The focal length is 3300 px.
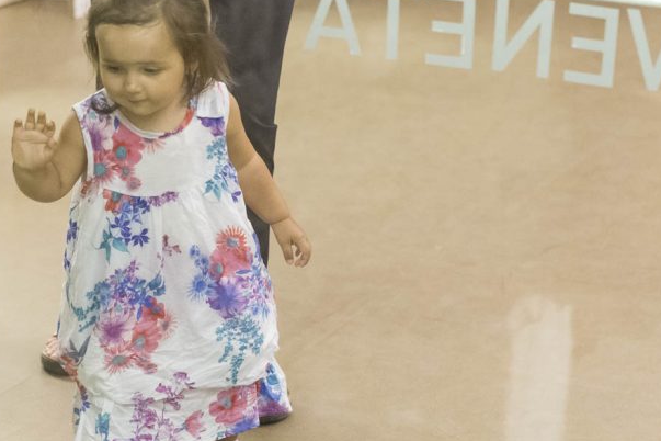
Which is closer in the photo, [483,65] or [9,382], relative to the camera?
[483,65]

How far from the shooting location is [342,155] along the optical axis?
4465mm

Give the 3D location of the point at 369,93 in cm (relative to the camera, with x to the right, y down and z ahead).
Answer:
(5, -17, 434)

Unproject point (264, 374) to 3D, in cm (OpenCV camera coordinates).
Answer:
(-9, 22, 471)

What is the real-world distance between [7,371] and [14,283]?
16 centimetres

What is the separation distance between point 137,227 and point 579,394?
0.64 meters

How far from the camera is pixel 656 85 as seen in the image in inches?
159

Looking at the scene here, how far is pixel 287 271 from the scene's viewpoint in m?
4.63

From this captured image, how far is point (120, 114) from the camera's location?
4.40 metres

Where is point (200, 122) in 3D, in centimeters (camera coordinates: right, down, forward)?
(-17, -13, 438)

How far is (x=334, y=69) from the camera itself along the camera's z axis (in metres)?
4.33

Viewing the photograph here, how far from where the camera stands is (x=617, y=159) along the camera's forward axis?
4194 mm

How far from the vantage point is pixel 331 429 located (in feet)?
15.6

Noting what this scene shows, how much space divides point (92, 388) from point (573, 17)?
3.21ft

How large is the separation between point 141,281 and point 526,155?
22.7 inches

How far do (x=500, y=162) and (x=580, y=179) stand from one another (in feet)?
0.37

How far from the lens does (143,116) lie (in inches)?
172

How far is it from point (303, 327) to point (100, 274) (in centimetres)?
33

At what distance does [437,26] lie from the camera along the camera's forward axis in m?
4.19
